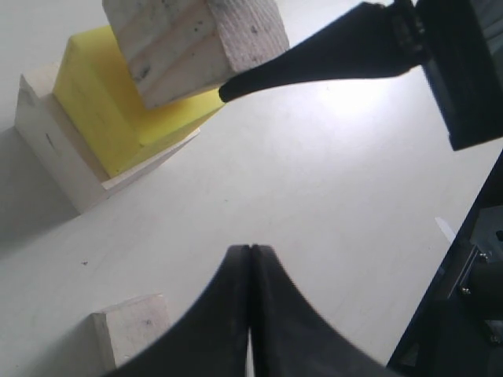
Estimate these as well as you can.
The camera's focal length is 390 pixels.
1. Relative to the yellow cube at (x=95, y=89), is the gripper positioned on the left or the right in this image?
right
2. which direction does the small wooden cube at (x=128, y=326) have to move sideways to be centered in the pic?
right
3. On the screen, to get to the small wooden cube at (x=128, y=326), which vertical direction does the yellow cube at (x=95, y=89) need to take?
down
